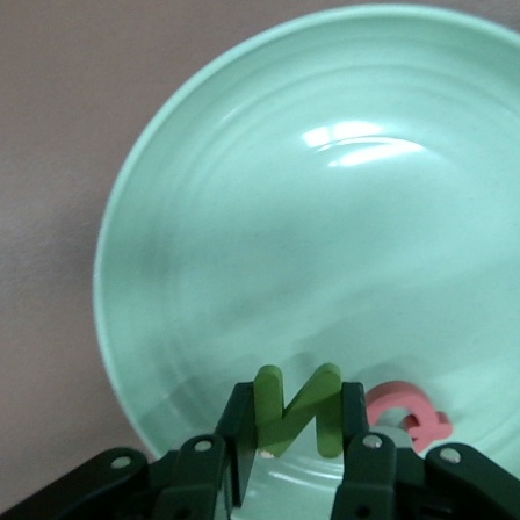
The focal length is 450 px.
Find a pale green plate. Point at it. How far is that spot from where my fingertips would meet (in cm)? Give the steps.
Where the fingertips would meet: pixel (298, 406), depth ~ 16.4 cm
Pale green plate: pixel (385, 192), depth ~ 16.8 cm
Forward = object depth - fingertip depth = 16.8 - 16.4 = 0.4 cm
Right of the fingertips ~ 3.3 cm
Down from the fingertips ~ -7.9 cm
Distance = sqrt(forward**2 + right**2 + down**2) = sqrt(0.4**2 + 3.3**2 + (-7.9)**2) = 8.6 cm
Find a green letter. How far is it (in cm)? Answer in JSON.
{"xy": [316, 401], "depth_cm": 15.1}
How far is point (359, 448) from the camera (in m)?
0.115
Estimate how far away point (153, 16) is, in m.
0.159
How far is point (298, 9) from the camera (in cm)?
15.9
